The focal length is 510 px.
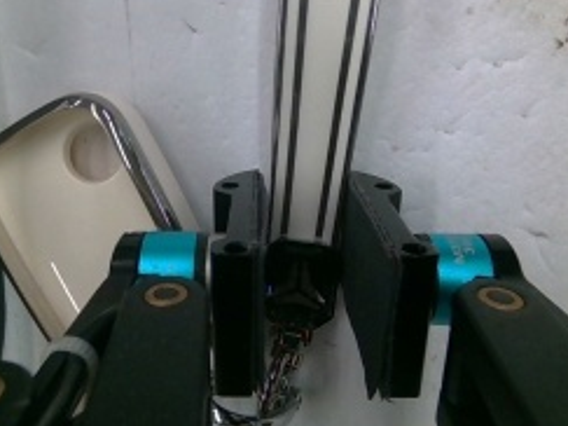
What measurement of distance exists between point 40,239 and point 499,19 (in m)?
0.103

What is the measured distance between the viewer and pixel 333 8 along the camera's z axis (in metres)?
0.076

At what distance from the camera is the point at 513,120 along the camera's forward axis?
10.5 centimetres

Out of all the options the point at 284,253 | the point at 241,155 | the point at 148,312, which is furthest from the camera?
the point at 241,155

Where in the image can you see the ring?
(260, 413)

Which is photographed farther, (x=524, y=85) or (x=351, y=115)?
(x=524, y=85)

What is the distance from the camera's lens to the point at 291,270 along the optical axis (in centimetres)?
8.9

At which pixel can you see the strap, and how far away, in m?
(326,50), 0.078 m

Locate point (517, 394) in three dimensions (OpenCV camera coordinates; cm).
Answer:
(2.4, 1.9, 5.5)

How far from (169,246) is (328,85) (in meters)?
0.035

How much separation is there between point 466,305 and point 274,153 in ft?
0.125

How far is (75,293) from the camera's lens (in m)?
0.104

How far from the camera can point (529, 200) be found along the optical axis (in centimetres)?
10.7

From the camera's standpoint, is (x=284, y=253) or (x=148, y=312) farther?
(x=284, y=253)

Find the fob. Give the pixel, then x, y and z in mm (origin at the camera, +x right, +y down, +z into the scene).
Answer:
[319,80], at (5, -21, 80)

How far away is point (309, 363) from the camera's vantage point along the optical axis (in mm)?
112

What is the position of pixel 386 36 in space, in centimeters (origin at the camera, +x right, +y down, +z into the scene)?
(2.1, -3.6, 10.3)

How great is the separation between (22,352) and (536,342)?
0.373 ft

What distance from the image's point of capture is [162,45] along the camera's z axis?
0.351 ft

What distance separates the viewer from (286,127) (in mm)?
83
